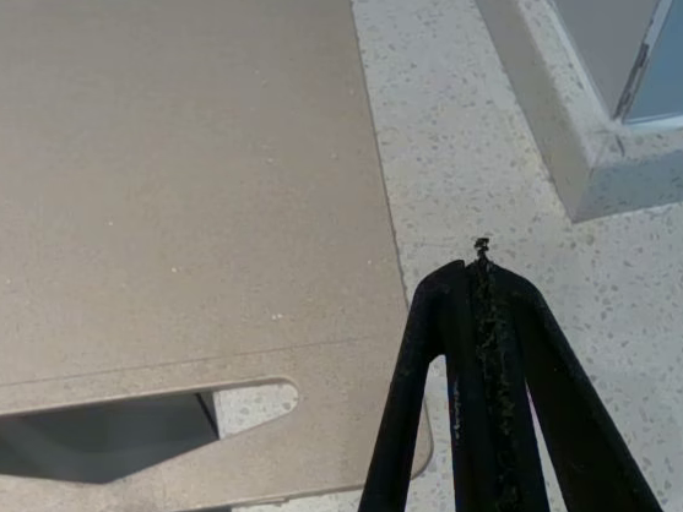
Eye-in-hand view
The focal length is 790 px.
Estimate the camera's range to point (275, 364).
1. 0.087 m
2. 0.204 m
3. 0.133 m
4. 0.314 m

4. 0.314 m

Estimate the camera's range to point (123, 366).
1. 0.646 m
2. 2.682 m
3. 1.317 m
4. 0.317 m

4. 0.317 m

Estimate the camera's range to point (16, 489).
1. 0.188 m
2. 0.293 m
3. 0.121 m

2. 0.293 m

